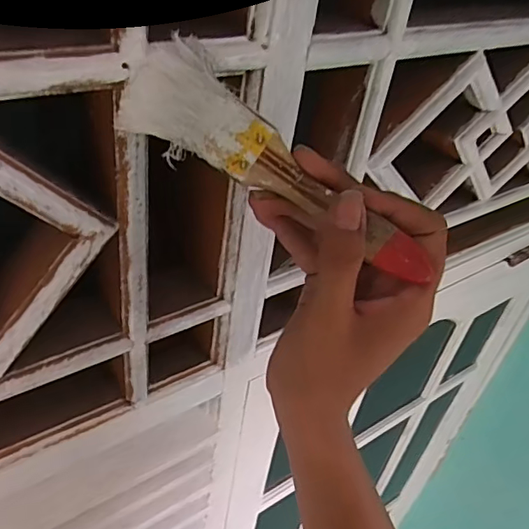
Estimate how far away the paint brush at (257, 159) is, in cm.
24.6
